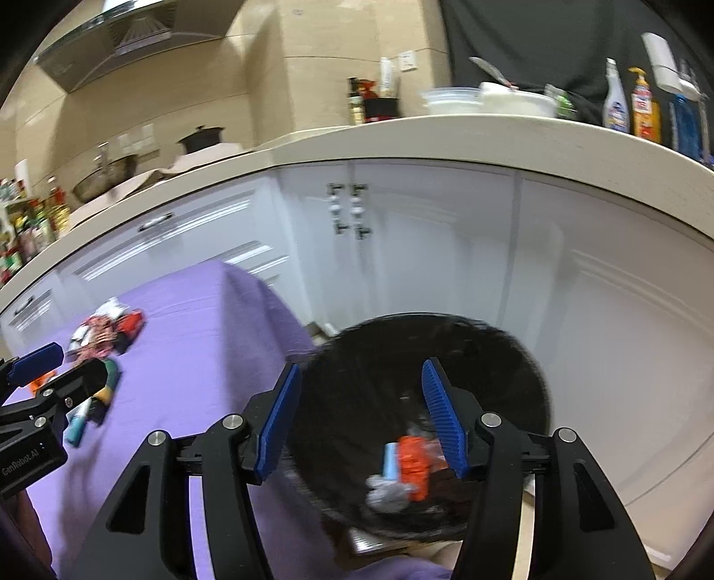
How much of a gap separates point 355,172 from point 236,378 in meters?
0.436

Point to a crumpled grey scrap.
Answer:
(388, 491)

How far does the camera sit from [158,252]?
2.102 ft

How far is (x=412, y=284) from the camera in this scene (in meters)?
0.513

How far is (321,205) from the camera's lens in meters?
0.655

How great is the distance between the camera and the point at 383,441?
0.349m

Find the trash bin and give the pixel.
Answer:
[357, 357]

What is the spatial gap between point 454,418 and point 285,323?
0.522 meters

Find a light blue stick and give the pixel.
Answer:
(389, 460)

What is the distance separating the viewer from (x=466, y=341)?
327 mm

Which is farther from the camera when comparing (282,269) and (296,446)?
(282,269)

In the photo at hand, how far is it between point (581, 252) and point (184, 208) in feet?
2.921

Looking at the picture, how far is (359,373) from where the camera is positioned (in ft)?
1.152

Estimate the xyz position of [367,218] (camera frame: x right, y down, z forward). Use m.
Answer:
(0.012, -0.165, 0.535)

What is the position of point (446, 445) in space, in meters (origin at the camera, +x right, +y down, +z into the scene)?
(0.029, 0.048, 0.079)

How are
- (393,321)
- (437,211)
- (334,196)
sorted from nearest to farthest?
(393,321), (437,211), (334,196)

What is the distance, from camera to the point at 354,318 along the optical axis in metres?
0.782

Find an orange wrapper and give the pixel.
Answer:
(415, 464)

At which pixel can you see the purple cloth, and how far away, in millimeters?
(201, 348), 224 millimeters

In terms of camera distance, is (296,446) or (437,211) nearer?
(296,446)

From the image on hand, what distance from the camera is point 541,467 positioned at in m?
0.060

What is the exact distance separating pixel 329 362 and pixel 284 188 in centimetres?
67.2
